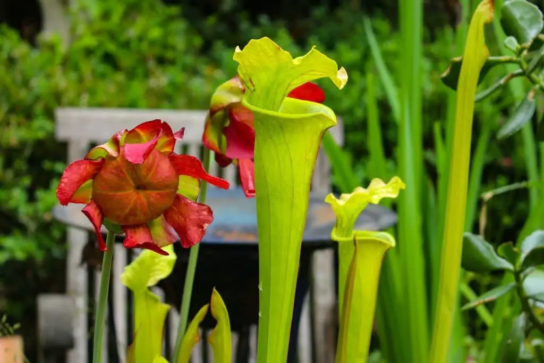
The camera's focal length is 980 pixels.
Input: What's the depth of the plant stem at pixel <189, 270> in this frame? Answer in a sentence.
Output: The plant stem at pixel <189, 270> appears at a camera distance of 22.8 inches.
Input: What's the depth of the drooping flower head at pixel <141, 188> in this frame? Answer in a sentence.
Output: The drooping flower head at pixel <141, 188> appears at a camera distance of 18.9 inches.
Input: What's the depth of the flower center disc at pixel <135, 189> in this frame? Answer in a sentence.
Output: The flower center disc at pixel <135, 189> appears at a camera distance of 18.9 inches.
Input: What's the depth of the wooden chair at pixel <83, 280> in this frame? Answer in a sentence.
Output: The wooden chair at pixel <83, 280> appears at a camera distance of 59.9 inches.
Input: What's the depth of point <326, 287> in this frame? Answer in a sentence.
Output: Point <326, 287> appears at a camera distance of 63.6 inches.
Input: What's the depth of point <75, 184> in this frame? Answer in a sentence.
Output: Point <75, 184> appears at a camera distance of 18.9 inches.
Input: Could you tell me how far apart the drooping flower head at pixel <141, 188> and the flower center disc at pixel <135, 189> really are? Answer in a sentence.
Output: The actual distance between the drooping flower head at pixel <141, 188> and the flower center disc at pixel <135, 189> is close to 0.1 inches.
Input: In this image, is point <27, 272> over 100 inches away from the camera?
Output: nope
